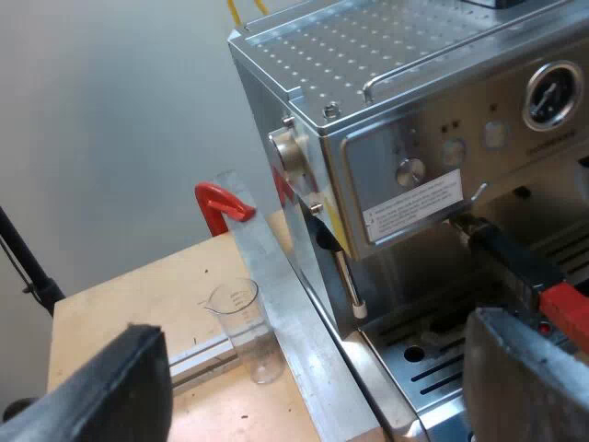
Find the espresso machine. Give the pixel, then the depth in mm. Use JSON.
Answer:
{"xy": [414, 139], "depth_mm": 335}

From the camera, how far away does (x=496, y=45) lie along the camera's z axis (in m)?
0.33

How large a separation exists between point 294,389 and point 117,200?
90.5 centimetres

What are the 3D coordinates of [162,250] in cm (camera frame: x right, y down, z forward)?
(-35.3, 3.7, 141.8)

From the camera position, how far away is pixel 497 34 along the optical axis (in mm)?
344

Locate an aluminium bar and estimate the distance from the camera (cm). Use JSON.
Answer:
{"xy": [275, 295], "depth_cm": 64.0}

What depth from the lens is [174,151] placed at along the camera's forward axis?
1340mm

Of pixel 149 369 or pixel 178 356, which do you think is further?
pixel 178 356

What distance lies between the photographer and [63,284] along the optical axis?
136.2cm

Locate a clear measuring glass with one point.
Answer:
(246,329)

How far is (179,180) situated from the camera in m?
1.38

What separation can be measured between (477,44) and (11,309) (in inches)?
47.92

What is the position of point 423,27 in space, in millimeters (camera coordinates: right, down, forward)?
(86, -147, 397)

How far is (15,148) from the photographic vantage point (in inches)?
47.20

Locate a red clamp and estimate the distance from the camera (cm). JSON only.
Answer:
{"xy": [222, 203], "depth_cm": 80.9}

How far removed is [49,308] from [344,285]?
72.3cm

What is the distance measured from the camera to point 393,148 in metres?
0.33

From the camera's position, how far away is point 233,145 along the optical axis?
1385 millimetres

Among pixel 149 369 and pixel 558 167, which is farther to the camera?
pixel 558 167

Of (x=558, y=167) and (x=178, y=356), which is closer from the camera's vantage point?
(x=558, y=167)

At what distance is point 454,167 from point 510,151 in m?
0.04
